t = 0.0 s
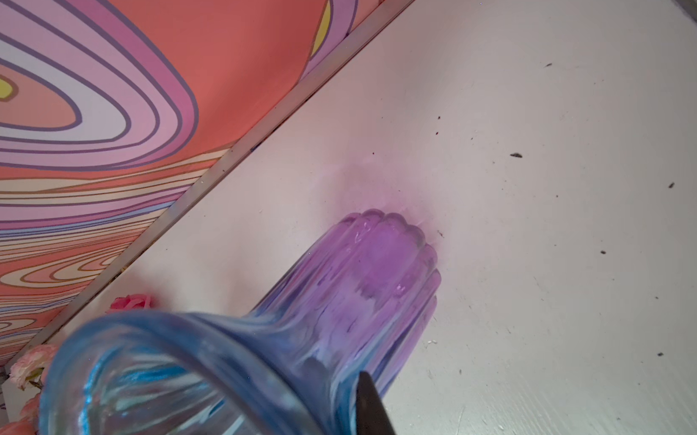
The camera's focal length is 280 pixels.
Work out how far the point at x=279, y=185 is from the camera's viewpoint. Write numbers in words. Three hundred seventeen millimetres.
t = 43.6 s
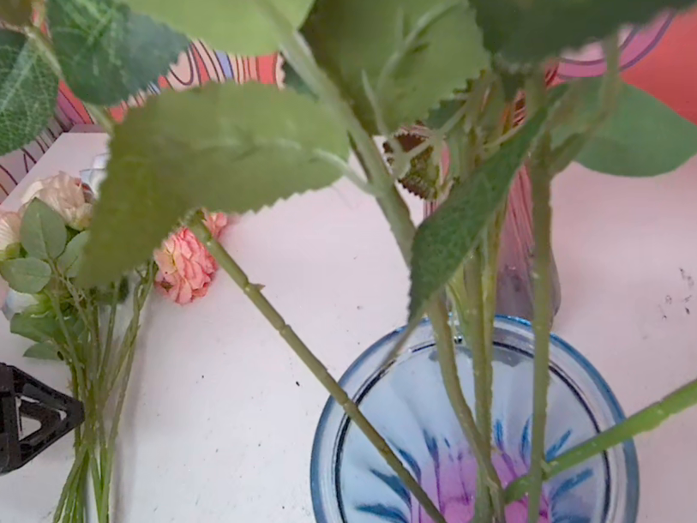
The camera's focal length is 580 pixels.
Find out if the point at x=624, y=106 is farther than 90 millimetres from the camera Yes.
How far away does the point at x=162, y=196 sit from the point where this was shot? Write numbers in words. Ninety-five millimetres.
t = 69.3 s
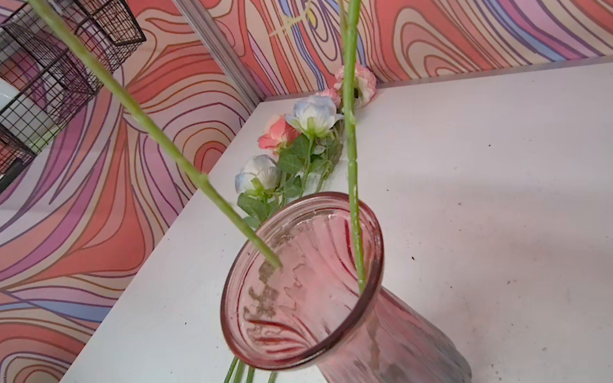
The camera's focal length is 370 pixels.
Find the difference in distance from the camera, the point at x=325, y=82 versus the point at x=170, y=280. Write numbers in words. One hundred fifty-two millimetres.
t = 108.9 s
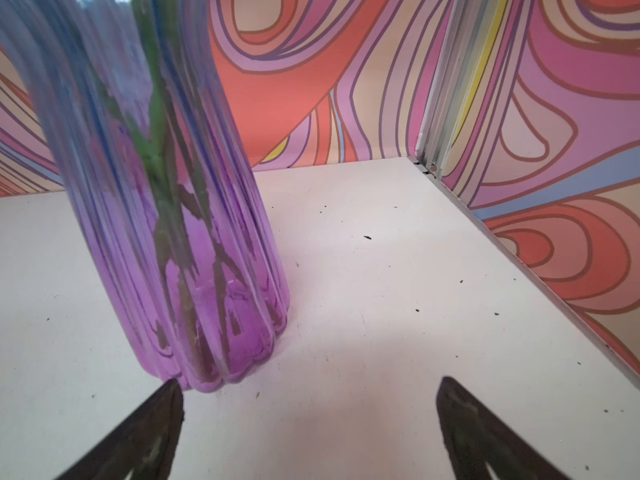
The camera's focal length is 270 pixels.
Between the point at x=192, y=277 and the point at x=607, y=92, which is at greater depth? The point at x=607, y=92.
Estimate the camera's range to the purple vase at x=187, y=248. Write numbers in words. One hundred eleven millimetres.
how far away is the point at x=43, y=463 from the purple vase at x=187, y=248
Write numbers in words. One hundred fifty-four millimetres.
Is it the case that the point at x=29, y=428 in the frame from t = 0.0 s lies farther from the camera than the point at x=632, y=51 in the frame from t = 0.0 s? Yes.
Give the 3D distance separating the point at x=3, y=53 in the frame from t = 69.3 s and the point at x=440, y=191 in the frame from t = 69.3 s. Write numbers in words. Six hundred seventy-one millimetres.
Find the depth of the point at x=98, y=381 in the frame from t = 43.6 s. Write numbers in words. Five hundred eleven millimetres.
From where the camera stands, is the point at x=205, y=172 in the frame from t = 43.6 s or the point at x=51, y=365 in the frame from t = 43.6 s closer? The point at x=205, y=172 in the frame from t = 43.6 s.
